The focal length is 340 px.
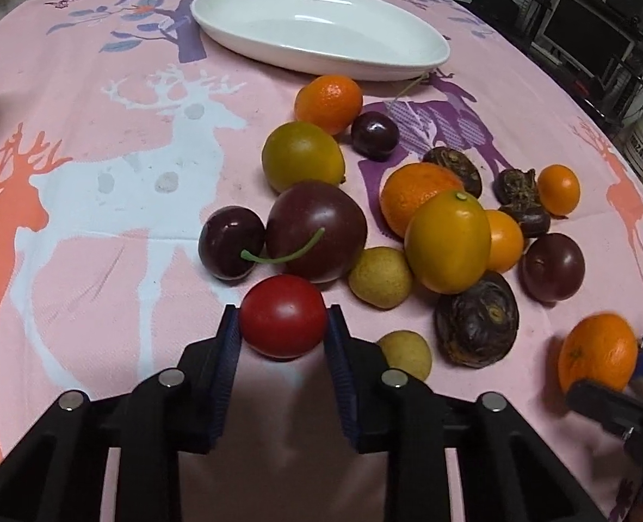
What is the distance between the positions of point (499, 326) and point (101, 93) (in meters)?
0.28

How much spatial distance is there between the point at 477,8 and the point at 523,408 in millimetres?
1421

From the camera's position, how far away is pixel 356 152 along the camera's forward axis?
0.20m

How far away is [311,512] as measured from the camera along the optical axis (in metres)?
0.10

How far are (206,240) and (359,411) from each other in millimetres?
83

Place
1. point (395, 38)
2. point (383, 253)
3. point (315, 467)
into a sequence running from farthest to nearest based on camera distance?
point (395, 38)
point (383, 253)
point (315, 467)

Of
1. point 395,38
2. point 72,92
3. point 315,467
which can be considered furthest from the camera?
point 395,38

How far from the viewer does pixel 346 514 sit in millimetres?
97

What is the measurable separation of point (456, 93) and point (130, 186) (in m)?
0.29

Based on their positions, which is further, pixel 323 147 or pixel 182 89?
pixel 182 89

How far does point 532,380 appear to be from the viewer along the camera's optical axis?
138 millimetres

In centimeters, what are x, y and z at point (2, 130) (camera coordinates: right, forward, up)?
(-23.1, 14.6, 9.2)

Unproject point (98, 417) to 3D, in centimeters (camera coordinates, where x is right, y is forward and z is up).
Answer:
(-5.5, 6.5, -4.2)

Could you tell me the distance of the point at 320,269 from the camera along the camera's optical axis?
0.411ft

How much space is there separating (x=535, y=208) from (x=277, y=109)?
6.79 inches

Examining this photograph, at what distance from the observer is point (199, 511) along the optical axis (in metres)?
0.09

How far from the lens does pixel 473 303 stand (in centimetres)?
13.0

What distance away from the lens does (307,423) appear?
0.372 ft

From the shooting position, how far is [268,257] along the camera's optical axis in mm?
129

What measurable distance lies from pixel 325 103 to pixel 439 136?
0.352 feet

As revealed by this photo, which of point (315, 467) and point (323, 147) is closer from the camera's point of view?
point (315, 467)

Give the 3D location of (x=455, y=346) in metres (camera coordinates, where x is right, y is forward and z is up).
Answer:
(0.055, 0.127, -0.035)

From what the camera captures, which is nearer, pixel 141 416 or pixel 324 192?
pixel 141 416
